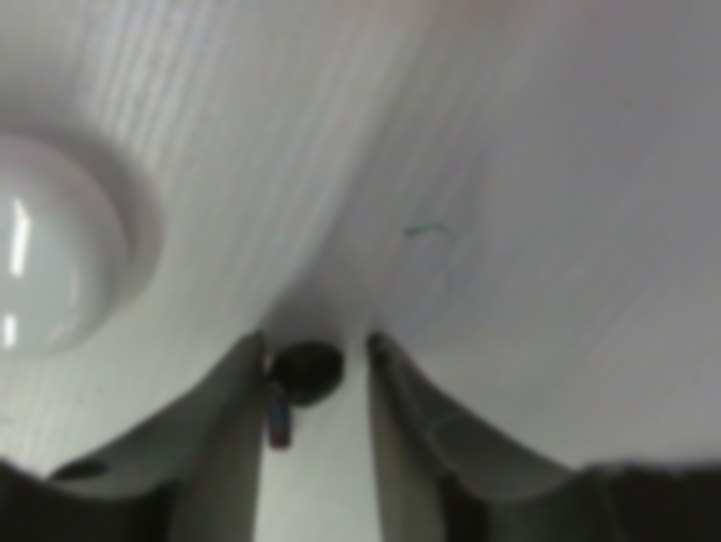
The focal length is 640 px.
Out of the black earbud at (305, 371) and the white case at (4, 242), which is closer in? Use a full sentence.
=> Between the black earbud at (305, 371) and the white case at (4, 242), the one that comes first in depth is the white case.
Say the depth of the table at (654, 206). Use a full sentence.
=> In this image, the depth of the table at (654, 206) is roughly 13.6cm.
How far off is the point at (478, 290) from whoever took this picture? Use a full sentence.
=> Measured from the camera, the point at (478, 290) is 14.4cm away.
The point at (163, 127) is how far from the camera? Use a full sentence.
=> Looking through the camera, the point at (163, 127) is about 13.1cm away.
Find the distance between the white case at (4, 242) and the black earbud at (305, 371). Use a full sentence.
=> The distance of the white case at (4, 242) from the black earbud at (305, 371) is about 6.8cm.
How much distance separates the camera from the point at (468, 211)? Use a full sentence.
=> Looking through the camera, the point at (468, 211) is about 13.7cm away.
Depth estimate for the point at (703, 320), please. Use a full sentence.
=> From where the picture was taken, the point at (703, 320) is about 14.6cm away.
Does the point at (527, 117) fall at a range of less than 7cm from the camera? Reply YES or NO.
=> NO.
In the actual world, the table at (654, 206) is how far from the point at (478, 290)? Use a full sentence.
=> Going straight from the table at (654, 206) to the point at (478, 290) covers 4.0cm.
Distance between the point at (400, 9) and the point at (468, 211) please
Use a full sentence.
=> The distance of the point at (400, 9) from the point at (468, 211) is about 4.3cm.
